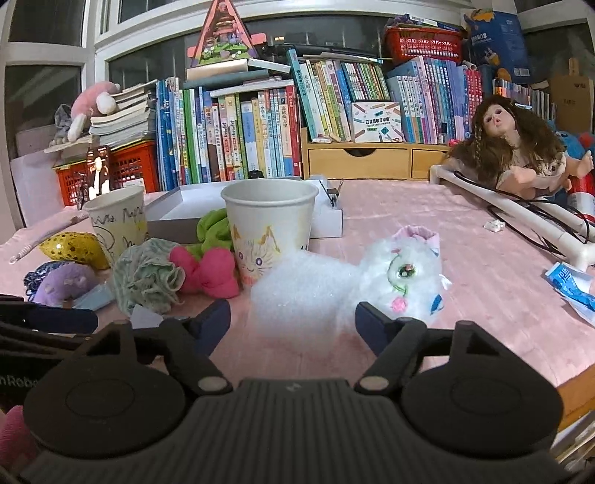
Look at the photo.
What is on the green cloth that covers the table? The cloth covering the table is pink, not green; it has paper cups, soft toys and other items on it.
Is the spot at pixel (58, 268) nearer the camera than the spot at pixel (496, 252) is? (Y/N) Y
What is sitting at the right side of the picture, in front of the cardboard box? A doll with long brown hair
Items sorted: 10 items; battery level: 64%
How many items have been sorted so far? 10 items
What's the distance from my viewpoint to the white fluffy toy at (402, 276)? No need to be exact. 169 millimeters
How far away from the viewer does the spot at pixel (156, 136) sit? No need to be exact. 608 millimeters
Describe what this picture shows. A black gripper faces a cluttered table with a pink cover, holding paper cups, soft toys and a doll, with rows of books by the windows behind.
